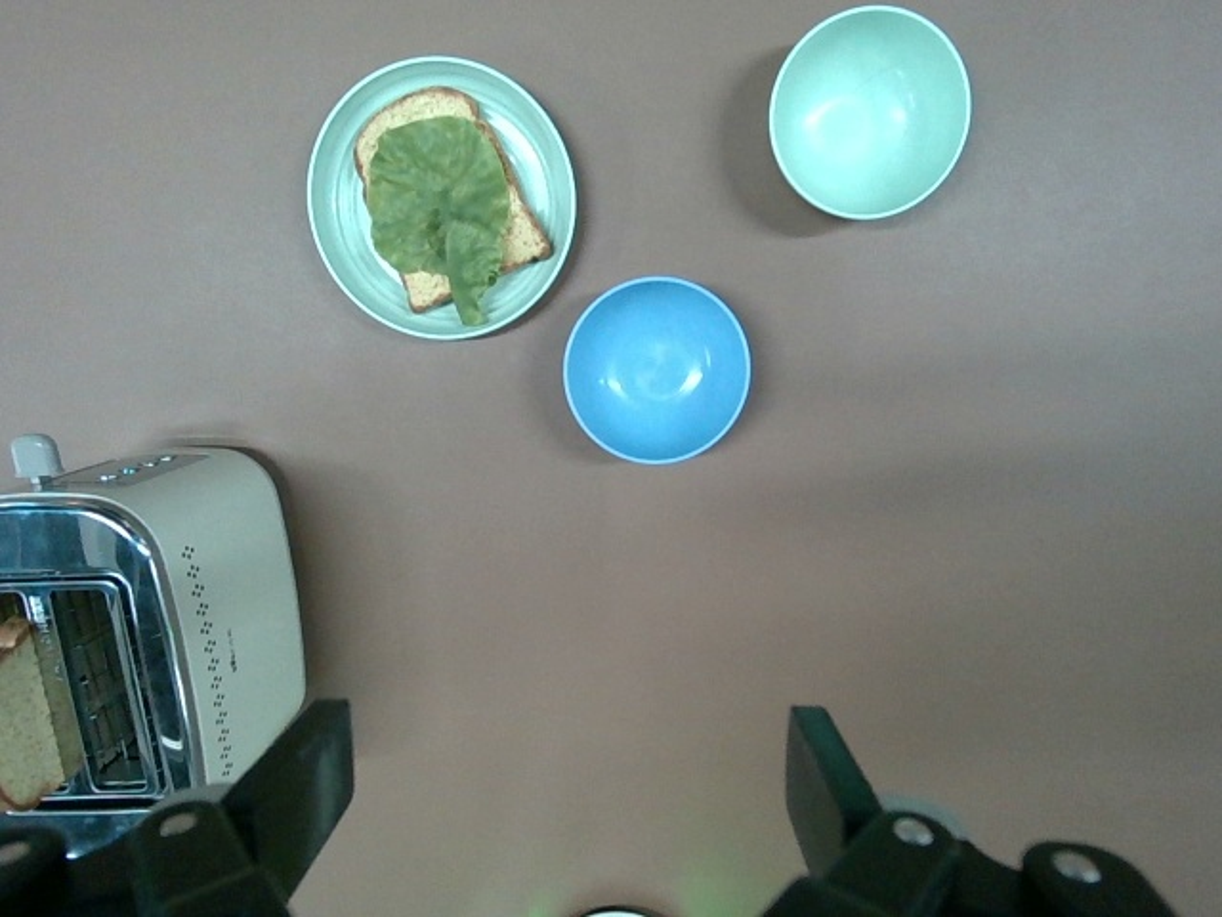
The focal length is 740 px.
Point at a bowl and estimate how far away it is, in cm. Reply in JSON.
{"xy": [871, 94], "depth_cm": 53.1}
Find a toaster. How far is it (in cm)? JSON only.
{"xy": [146, 564], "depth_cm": 44.4}
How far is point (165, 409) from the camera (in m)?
0.60
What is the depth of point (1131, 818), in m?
0.66
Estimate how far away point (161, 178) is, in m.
0.56
